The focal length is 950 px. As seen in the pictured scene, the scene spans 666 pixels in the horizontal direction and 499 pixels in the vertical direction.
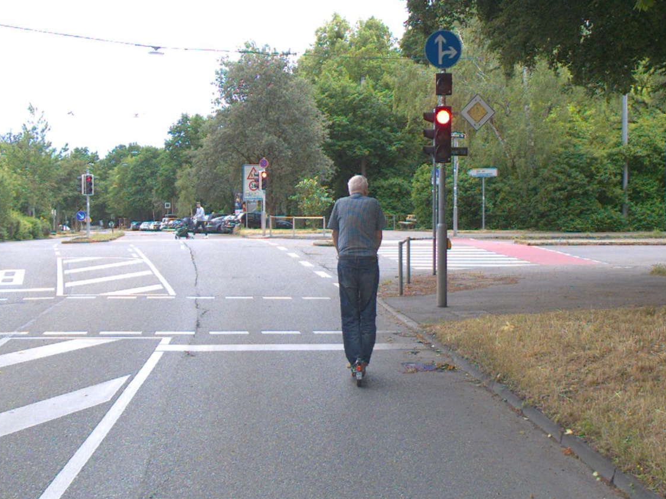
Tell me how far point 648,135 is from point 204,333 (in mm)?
38922

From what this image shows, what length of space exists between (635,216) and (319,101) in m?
26.5

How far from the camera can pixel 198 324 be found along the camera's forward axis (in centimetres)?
1350

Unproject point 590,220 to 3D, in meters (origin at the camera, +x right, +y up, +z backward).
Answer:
(12.34, 1.35, -45.90)

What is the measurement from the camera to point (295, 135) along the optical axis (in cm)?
5424

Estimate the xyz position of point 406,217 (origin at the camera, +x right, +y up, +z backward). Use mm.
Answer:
(4874, 2033, -63105)

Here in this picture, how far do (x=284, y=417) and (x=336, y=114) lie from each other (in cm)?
5801

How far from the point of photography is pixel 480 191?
47167 millimetres

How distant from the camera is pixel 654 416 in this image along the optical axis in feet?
20.6

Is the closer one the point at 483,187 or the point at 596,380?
the point at 596,380

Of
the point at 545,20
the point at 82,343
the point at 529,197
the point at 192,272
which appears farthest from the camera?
the point at 529,197

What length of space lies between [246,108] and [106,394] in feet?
156

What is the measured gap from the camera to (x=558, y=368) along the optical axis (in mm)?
8358

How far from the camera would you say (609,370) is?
7799 millimetres

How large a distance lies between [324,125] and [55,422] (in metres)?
52.2

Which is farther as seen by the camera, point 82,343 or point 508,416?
point 82,343

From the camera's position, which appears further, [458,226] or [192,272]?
[458,226]

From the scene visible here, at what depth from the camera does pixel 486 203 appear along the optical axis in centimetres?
4678

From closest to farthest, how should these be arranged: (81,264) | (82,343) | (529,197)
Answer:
(82,343), (81,264), (529,197)

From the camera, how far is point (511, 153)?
46359 mm

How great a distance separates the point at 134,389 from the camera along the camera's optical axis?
855 centimetres

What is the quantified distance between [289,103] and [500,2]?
3614 centimetres

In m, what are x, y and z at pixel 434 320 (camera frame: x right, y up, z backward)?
(1.37, -0.91, -12.86)
